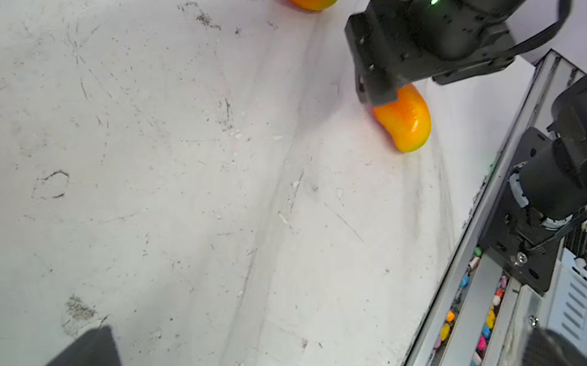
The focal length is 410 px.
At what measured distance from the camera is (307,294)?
1.045 ft

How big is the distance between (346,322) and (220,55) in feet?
0.848

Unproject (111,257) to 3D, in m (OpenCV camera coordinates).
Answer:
(-0.119, 0.044, 0.294)

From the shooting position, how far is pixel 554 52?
0.613 m

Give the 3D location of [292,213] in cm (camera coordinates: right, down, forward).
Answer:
(0.0, 2.1, 34.7)

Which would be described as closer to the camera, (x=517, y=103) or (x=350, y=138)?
(x=350, y=138)

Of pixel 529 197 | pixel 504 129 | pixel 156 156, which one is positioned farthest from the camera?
pixel 504 129

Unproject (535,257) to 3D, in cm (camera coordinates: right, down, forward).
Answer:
(22.8, 6.5, 38.4)

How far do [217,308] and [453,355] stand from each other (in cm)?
18.5

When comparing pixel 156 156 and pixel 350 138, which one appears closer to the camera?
pixel 156 156

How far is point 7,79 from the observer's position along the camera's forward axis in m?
0.334

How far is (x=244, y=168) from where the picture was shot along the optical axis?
1.163 ft

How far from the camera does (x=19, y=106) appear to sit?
1.071ft

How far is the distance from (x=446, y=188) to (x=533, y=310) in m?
0.123

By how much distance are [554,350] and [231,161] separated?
292 millimetres

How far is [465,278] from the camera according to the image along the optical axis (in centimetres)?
37.4

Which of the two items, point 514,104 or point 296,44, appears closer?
point 296,44

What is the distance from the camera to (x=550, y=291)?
384 millimetres

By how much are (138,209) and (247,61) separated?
0.179 m

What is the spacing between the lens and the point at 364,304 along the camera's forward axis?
0.328m

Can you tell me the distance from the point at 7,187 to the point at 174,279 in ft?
0.416

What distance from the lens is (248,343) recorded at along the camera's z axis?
29.3cm

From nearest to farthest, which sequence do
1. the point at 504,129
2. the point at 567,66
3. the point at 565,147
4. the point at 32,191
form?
the point at 32,191, the point at 565,147, the point at 504,129, the point at 567,66
